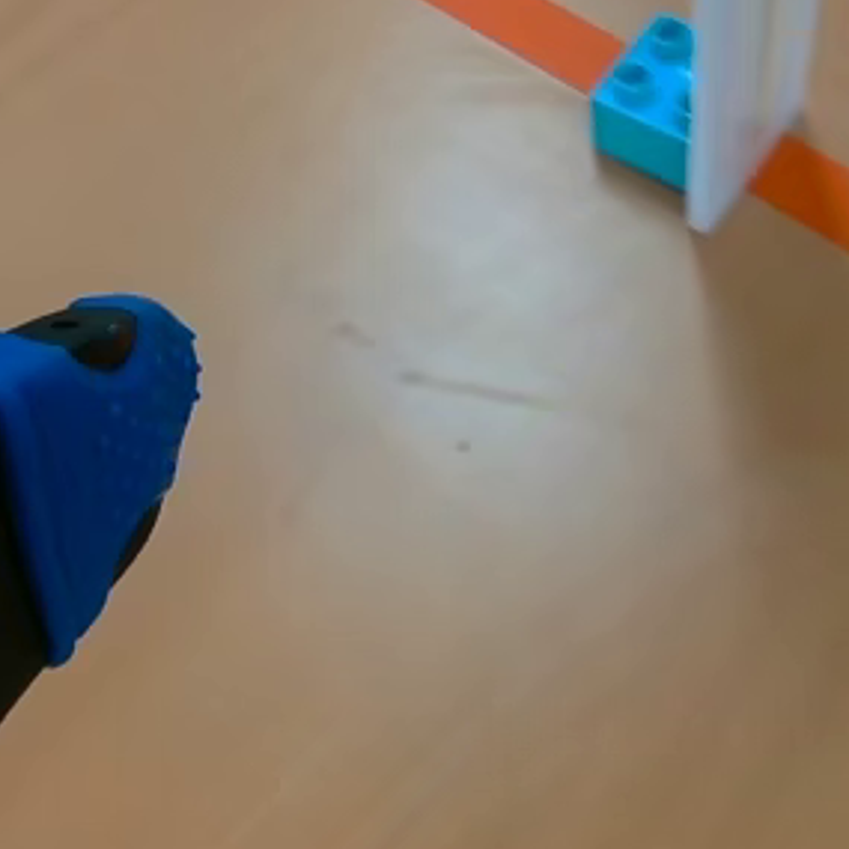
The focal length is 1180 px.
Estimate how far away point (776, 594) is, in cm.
22.6
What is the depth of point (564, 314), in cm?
26.1
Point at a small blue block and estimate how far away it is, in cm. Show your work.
Location: (638, 105)
Edge pixels: (637, 168), (645, 32)
Apparent span = √((645 − 637)² + (168 − 32)²) = 136 px
Actual span ≈ 3.3 cm
Distance = focal length × actual span / apparent span = 1180 × 3.3 / 136 = 28.6 cm
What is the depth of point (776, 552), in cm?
23.0
